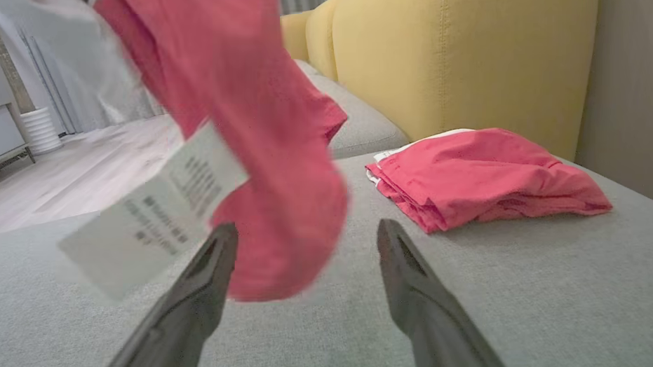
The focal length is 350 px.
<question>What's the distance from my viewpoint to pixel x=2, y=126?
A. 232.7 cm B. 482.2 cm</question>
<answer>A</answer>
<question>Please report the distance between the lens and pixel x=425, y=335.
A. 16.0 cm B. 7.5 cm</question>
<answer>B</answer>
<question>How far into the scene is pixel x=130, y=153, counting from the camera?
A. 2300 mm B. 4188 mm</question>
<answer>A</answer>
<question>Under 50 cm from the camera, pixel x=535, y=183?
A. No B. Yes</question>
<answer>B</answer>
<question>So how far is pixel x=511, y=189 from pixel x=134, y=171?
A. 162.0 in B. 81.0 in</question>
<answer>B</answer>
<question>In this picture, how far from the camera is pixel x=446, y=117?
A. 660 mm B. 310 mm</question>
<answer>A</answer>
